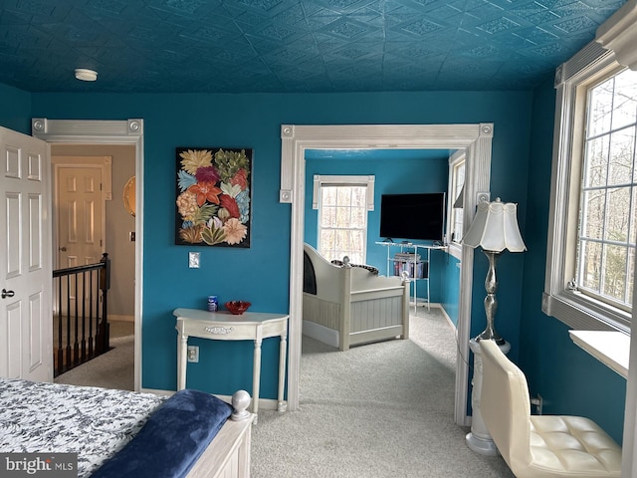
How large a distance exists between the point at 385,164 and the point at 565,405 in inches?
196

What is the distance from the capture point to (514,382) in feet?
5.31

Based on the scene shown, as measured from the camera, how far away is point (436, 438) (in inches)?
111

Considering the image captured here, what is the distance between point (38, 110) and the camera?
328 cm

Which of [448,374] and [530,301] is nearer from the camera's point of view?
[530,301]

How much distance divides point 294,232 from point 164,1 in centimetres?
171

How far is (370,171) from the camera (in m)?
6.90

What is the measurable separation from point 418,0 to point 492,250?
147 cm

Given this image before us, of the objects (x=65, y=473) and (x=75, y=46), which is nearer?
(x=65, y=473)

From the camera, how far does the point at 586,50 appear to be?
2092mm

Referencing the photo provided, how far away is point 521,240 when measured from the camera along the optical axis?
8.53 feet

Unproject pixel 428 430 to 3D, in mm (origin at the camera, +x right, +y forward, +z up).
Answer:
(737, 2934, -1283)

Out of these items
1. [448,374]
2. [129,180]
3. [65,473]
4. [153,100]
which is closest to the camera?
[65,473]

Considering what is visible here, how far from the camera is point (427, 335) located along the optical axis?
17.3ft

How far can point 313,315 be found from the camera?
16.5ft

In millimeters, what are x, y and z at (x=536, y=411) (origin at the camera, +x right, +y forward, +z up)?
(1327, 2660, -1049)

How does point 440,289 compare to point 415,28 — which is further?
point 440,289

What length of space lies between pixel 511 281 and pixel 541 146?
0.90 meters

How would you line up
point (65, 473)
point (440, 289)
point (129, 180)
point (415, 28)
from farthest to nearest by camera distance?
point (440, 289)
point (129, 180)
point (415, 28)
point (65, 473)

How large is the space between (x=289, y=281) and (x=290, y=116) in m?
1.19

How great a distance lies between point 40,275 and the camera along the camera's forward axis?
3262 mm

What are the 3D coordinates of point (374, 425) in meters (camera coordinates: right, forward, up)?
(0.38, 2.98, -1.27)

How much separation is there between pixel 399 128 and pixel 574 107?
3.45 ft
